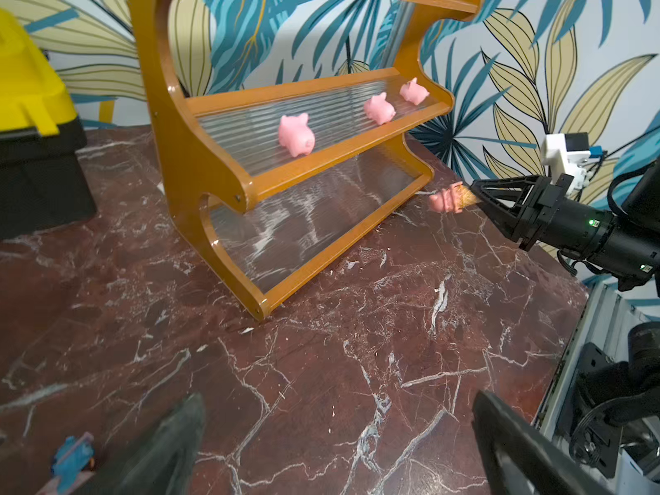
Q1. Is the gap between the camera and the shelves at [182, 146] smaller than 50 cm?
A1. yes

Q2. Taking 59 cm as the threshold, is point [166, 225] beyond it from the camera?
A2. no

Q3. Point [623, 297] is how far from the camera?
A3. 59.7 cm

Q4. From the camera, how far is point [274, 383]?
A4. 30.7 cm

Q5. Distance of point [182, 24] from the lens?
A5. 45.7 cm

